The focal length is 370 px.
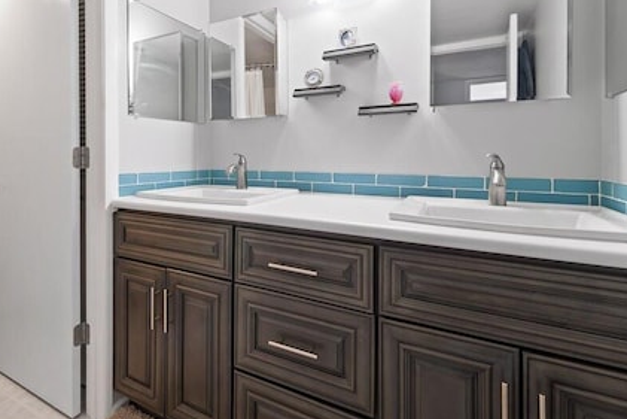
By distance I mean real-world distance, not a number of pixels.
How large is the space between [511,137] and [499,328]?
2.89ft

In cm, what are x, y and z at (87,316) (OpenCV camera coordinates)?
(-103, 48, 158)

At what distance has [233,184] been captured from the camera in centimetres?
211

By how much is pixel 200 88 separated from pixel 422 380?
1801 millimetres

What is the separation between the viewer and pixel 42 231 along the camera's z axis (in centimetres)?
155

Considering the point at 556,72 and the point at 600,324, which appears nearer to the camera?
the point at 600,324

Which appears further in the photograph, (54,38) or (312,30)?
(312,30)

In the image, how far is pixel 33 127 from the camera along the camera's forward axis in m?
1.51

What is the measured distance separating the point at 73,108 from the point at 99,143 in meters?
0.19

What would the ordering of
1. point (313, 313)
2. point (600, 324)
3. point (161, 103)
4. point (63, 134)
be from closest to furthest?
point (600, 324) < point (313, 313) < point (63, 134) < point (161, 103)

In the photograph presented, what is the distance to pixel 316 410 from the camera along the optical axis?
4.01 feet

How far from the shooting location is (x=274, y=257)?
1.23 m

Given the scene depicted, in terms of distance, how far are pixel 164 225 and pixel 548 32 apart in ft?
5.36

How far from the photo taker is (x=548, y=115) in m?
1.51

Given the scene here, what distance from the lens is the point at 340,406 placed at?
119 centimetres

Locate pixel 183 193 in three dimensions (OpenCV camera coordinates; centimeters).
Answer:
(-66, -9, 176)

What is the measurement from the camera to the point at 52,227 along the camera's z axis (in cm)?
151

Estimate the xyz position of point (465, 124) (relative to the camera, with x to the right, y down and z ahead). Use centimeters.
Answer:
(62, -37, 162)

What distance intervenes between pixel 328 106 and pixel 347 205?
588 mm

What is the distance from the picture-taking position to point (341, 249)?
113 cm

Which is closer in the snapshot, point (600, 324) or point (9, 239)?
point (600, 324)

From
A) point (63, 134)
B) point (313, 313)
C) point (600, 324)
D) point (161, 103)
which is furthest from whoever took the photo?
point (161, 103)

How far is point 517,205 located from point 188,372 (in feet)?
4.61
